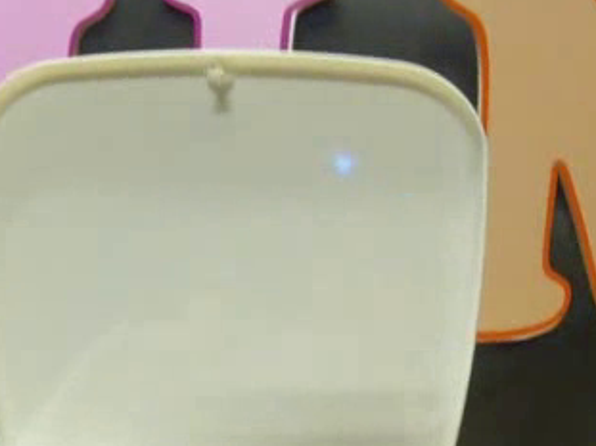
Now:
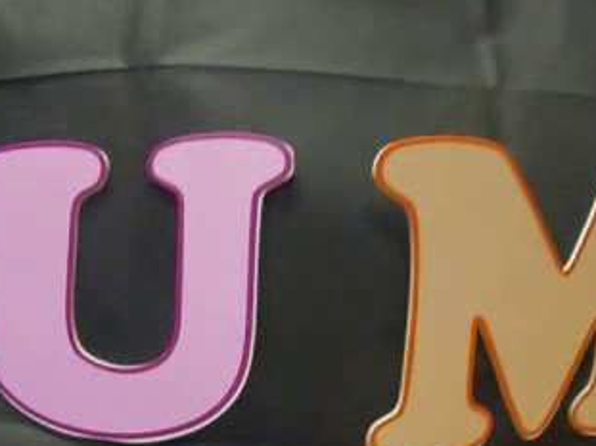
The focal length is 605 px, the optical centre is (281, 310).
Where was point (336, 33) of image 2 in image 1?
out of view
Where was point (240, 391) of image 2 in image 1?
hidden
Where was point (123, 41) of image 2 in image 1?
out of view
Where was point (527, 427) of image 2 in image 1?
out of view
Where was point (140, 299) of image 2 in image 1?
hidden
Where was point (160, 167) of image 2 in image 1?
out of view
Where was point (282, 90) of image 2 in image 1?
out of view
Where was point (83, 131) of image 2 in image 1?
out of view
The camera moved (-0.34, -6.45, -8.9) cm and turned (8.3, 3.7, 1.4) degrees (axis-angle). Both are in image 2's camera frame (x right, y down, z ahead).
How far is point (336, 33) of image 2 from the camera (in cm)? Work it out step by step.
Match in image 1: out of view, so can't triangulate
Estimated depth ≈ 50.3 cm
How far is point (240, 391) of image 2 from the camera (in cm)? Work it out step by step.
Match in image 1: hidden, so can't triangulate
Estimated depth ≈ 50.0 cm
